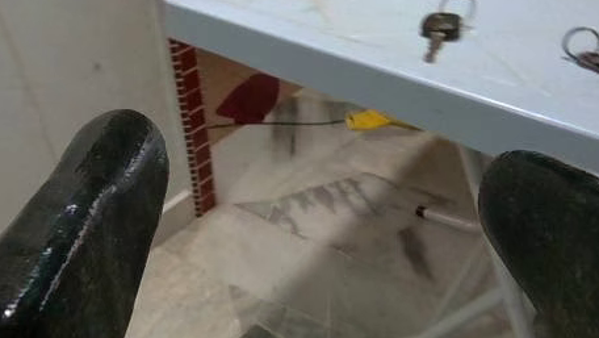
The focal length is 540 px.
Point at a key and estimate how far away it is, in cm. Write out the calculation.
Location: (442, 25)
Endpoints: (424, 37), (459, 37)
Size in pixels = 459 - 424 = 35 px
Actual size: about 2.8 cm
Depth = focal length * actual size / size in pixels = 540 * 2.8 / 35 = 43.2 cm
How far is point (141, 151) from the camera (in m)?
0.090
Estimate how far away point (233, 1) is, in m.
0.529
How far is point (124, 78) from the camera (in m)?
1.004
